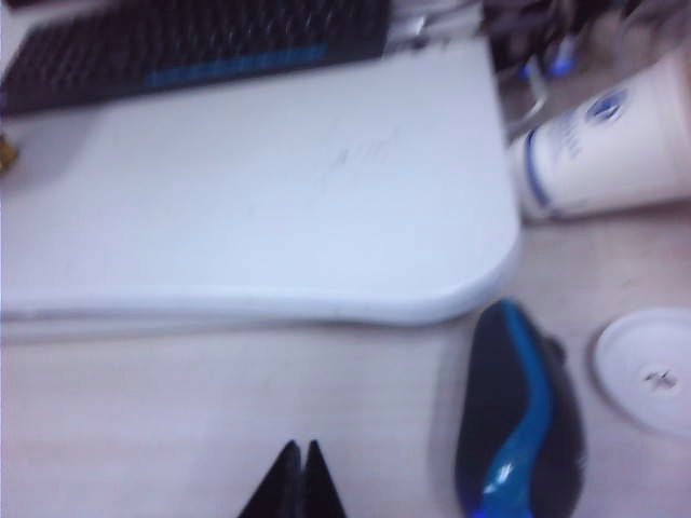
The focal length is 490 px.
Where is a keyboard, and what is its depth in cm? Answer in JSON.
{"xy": [127, 49], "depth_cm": 50.2}
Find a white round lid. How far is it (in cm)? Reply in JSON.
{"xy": [644, 350], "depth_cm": 23.5}
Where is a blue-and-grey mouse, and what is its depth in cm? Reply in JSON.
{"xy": [522, 448], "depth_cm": 16.4}
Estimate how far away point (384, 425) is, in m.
0.241
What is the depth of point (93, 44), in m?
0.527
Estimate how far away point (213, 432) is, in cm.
26.0
